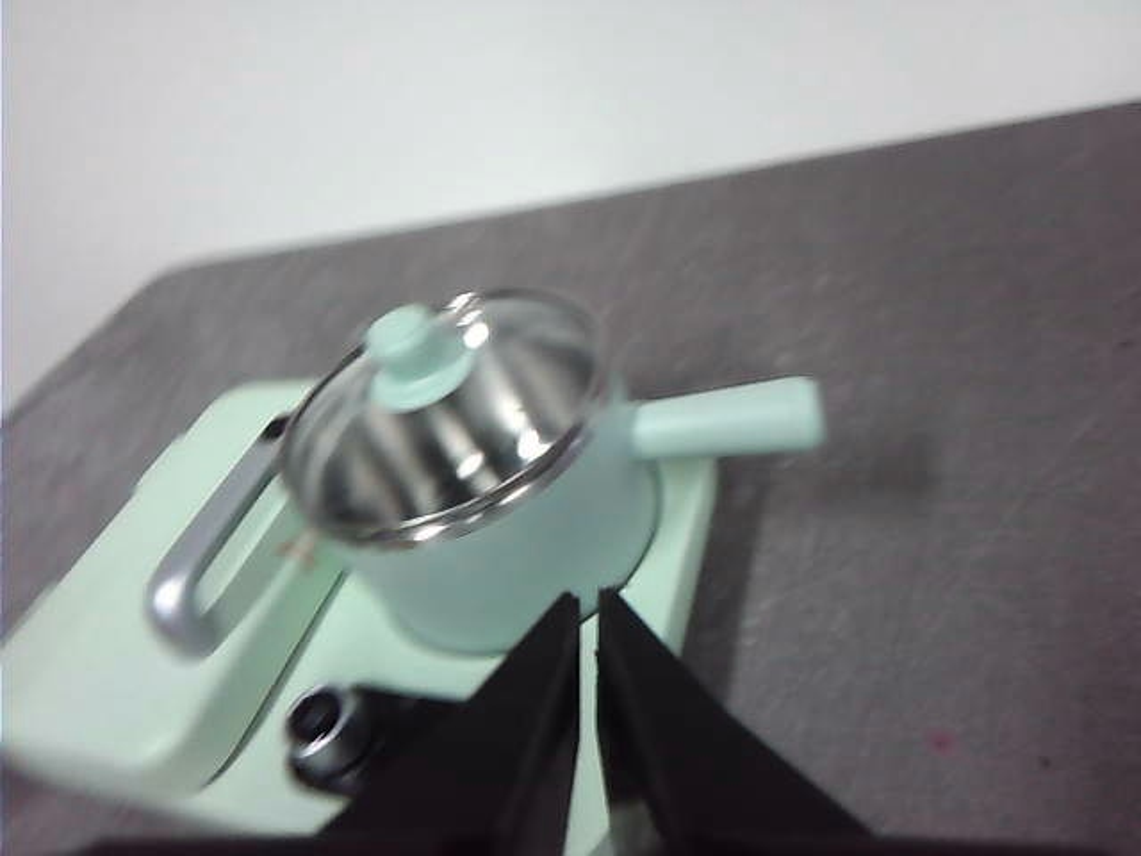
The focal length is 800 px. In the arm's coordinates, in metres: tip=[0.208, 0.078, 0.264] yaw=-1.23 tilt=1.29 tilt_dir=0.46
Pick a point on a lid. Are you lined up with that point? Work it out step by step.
Lid: at (460, 405)
Spot straight below the gripper: below the picture
Error right in the picture ~ -0.089 m
Error up in the picture ~ 0.195 m
Picture right, in the arm's axes = (cos(yaw), sin(yaw)) = (cos(-1.23), sin(-1.23)) = (0.334, -0.942)
Picture up, in the arm's axes = (-sin(yaw), cos(yaw)) = (0.942, 0.334)
Move = error right * picture right + error up * picture up = -0.089 * (0.334, -0.942) + 0.195 * (0.942, 0.334) = (0.154, 0.149) m
New position = tip + move = (0.208, 0.078) + (0.154, 0.149) = (0.362, 0.227) m
Distance to move = sqrt(0.154**2 + 0.149**2) = 0.214 m
Lined up (within 0.02 m)? 0.214 >= 0.02, so no
